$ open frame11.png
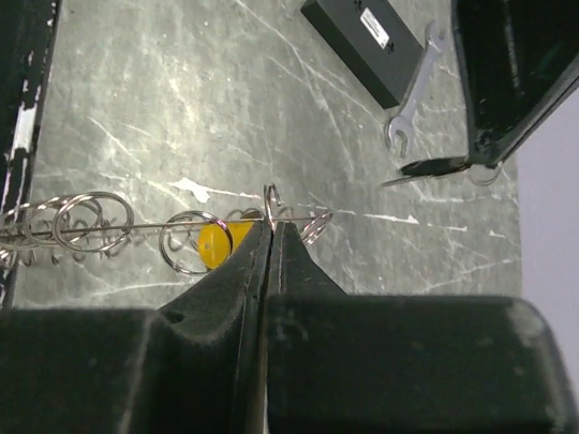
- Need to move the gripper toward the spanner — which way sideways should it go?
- right
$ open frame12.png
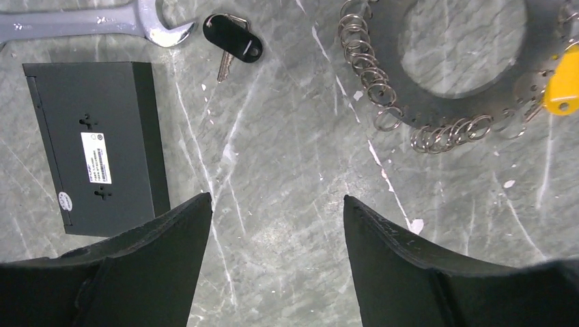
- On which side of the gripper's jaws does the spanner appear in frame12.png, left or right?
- left
